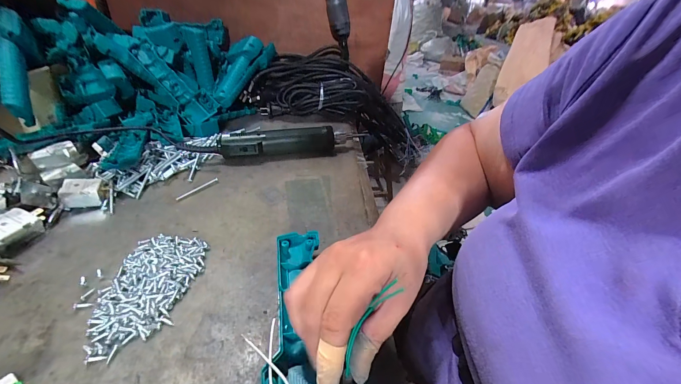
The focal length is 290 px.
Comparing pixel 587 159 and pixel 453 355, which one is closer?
pixel 587 159

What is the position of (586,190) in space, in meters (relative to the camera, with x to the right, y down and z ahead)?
(0.153, -0.001, 0.180)

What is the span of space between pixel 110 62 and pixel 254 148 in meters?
0.29

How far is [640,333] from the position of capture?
13.6 cm

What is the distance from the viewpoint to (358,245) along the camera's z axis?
207mm

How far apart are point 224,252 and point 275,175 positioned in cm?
15.4

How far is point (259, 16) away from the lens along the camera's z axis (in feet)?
2.17

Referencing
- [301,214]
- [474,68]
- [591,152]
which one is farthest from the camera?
[474,68]

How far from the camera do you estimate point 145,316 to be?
247 mm

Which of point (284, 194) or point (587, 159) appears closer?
point (587, 159)

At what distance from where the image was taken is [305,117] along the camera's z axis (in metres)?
0.61

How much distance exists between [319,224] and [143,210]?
22.0 cm

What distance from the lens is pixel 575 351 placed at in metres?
0.15

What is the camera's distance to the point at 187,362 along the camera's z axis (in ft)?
0.75

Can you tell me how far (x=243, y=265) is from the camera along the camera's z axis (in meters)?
0.30

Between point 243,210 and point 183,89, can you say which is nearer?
point 243,210

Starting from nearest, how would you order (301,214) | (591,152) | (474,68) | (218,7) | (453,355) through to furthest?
(591,152), (453,355), (301,214), (218,7), (474,68)

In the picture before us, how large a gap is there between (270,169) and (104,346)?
28.2 centimetres

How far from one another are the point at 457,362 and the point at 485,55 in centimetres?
251.1

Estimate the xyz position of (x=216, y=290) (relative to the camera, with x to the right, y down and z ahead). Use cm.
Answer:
(-12.0, 9.5, 28.0)

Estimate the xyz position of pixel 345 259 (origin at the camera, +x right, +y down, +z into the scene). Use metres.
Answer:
(0.004, 0.046, 0.198)

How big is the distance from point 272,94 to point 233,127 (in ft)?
0.34

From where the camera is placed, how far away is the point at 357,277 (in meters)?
0.18
